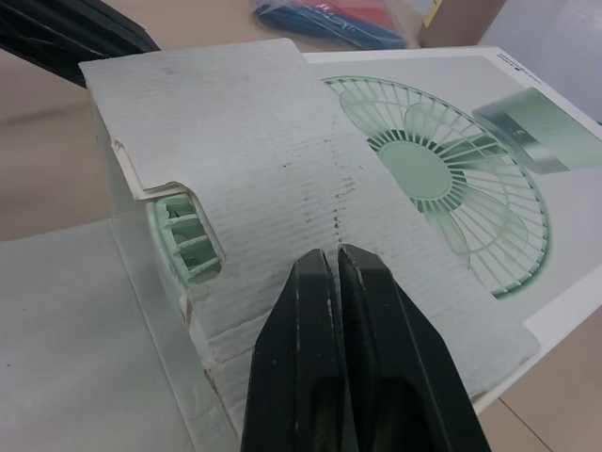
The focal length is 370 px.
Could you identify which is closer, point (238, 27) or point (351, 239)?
point (351, 239)

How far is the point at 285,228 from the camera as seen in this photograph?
0.107 metres

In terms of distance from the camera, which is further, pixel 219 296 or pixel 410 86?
pixel 410 86

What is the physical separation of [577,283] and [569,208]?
0.039 meters

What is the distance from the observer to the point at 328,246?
0.351 ft

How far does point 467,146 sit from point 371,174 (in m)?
0.064

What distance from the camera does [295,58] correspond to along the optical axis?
148mm

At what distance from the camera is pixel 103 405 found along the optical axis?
0.452ft

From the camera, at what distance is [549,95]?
0.213m

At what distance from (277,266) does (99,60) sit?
9.3cm

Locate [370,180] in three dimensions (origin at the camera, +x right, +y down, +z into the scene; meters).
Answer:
(0.023, -0.016, 0.124)

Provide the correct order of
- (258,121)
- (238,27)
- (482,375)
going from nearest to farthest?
(482,375) < (258,121) < (238,27)

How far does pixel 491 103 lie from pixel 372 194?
11.7cm

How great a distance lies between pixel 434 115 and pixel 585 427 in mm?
179

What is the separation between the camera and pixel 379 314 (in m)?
0.068

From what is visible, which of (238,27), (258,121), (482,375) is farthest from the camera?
(238,27)

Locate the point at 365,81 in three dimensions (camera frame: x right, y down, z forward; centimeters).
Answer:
(2.9, -6.7, 17.0)

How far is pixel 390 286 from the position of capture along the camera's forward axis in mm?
76

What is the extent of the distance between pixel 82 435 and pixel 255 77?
0.473ft

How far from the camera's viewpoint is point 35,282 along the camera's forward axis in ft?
0.515

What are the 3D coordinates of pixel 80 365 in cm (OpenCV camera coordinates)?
(-8.7, 5.5, 14.3)

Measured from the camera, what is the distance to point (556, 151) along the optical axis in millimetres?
177

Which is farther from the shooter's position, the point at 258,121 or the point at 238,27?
the point at 238,27
